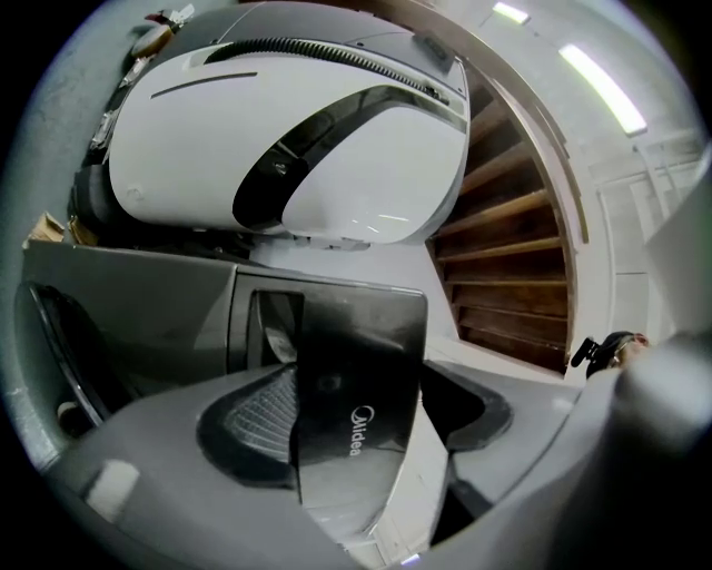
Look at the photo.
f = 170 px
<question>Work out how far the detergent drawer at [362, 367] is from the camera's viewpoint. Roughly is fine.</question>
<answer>4in</answer>
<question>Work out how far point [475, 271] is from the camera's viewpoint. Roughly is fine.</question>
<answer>52in</answer>
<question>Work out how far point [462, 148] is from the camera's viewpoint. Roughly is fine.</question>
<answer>10in</answer>
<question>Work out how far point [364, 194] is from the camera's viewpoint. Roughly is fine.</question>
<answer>11in</answer>
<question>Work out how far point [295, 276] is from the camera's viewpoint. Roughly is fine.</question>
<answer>4in</answer>
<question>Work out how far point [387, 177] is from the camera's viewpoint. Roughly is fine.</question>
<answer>11in</answer>
